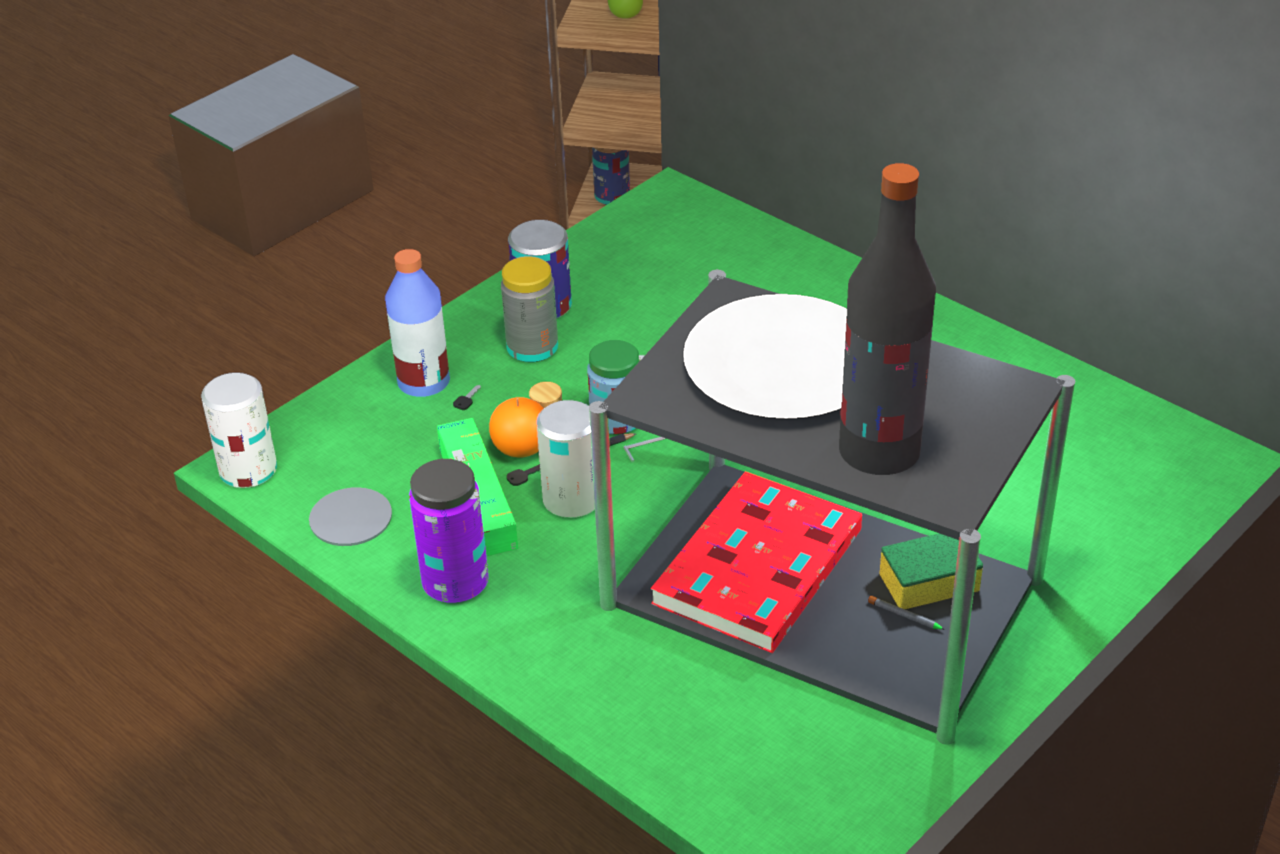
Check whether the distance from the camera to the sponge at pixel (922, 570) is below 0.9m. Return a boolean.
False
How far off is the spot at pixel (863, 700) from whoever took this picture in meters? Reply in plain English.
1.8m, roughly.
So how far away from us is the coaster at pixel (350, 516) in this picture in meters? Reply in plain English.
The camera is 2.1m from the coaster at pixel (350, 516).
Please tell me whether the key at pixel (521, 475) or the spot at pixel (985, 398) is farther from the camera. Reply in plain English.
The key at pixel (521, 475) is further.
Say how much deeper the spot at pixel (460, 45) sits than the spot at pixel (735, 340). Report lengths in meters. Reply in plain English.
My estimate is 2.8m.
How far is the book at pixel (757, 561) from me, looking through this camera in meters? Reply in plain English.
I'd say 2.0m.
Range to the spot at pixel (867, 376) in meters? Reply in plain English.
I'd estimate 1.6m.
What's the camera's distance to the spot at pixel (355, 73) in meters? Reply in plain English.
Approximately 4.5m.
